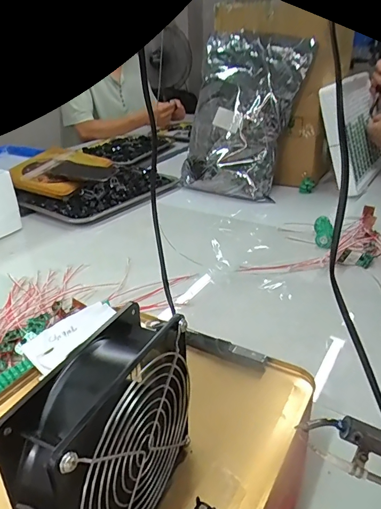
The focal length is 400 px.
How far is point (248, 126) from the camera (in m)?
0.906
